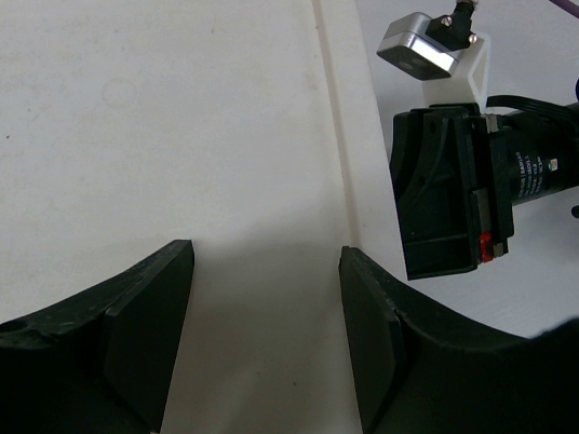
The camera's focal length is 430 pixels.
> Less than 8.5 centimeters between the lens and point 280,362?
No
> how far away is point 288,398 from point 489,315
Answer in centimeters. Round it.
31 centimeters
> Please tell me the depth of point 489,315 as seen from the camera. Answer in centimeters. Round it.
40 centimeters
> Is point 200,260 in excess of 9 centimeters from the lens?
Yes
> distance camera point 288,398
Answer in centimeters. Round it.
15 centimeters
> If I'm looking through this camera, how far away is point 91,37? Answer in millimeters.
166 millimeters
